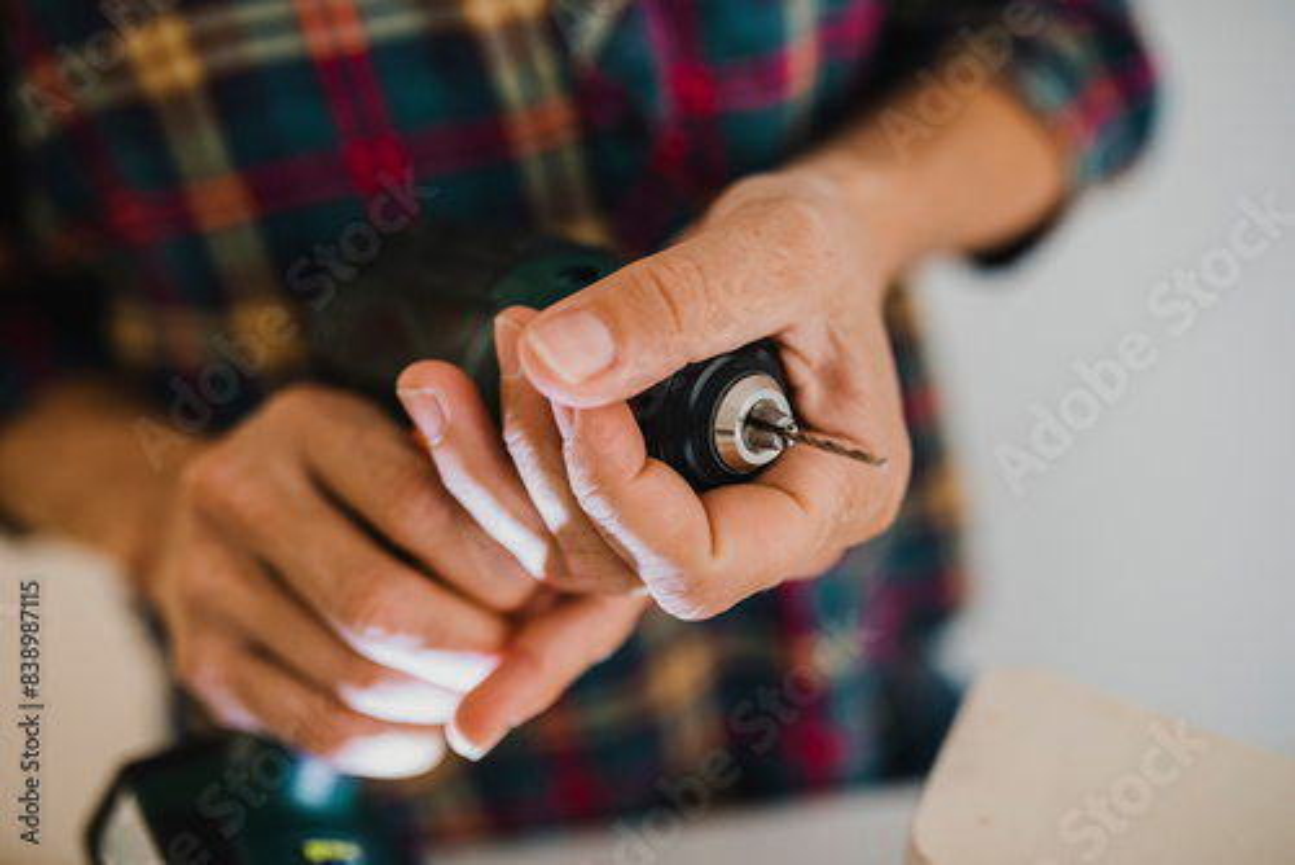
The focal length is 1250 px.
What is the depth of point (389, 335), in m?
0.317
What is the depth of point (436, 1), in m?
0.373
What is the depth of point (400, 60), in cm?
38.1
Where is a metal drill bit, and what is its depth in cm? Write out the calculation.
Location: (814, 441)
Edge pixels: (747, 418), (889, 464)
Size in pixels = sqrt((889 - 747)^2 + (464 - 418)^2) = 149 px
True size: about 3.2 cm
Distance = focal length * true size / size in pixels = 1250 * 3.2 / 149 = 26.8 cm
